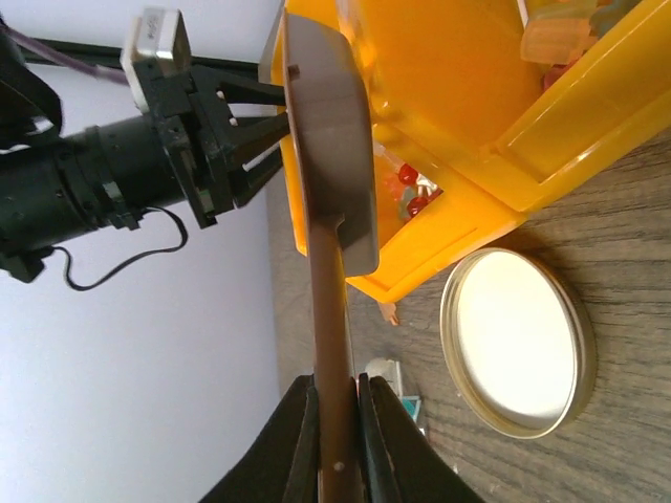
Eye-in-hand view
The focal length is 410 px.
(1) Determine whether the point at (527,459) is located at a distance greater than 8 centimeters from the camera. Yes or no?
Solution: yes
(2) Please tell me the depth of the point at (307,151) as seen from the camera. I need it in cm.
Solution: 11.4
(3) whether the point at (503,322) is farther from the viewer than the point at (366,135)
Yes or no?
Solution: yes
(4) Do you think the point at (109,139) or the point at (213,305) is closer to the camera?
Solution: point at (109,139)
(5) Range to the point at (55,170) (cm)?
Solution: 21.9
